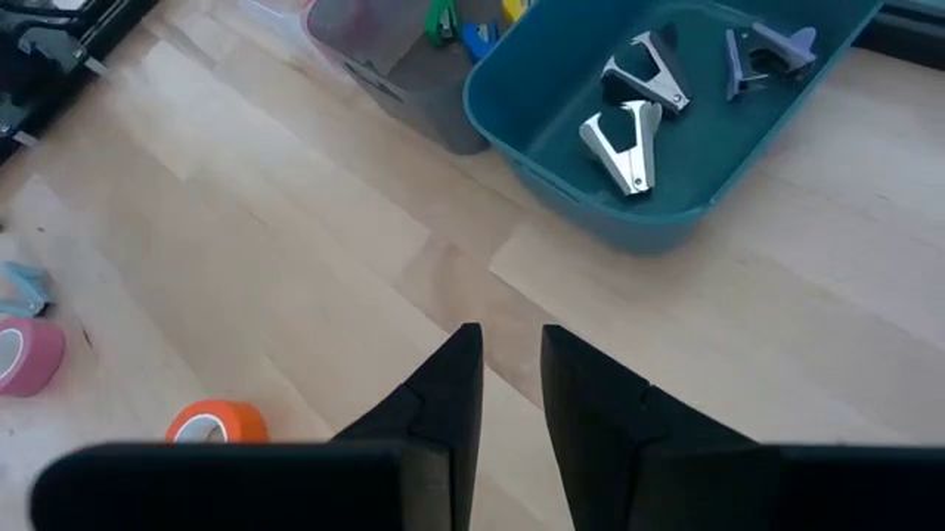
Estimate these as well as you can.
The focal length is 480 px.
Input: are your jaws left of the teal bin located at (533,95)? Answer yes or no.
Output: yes
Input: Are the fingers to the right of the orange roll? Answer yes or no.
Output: yes
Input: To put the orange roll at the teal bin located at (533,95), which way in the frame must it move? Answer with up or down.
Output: up
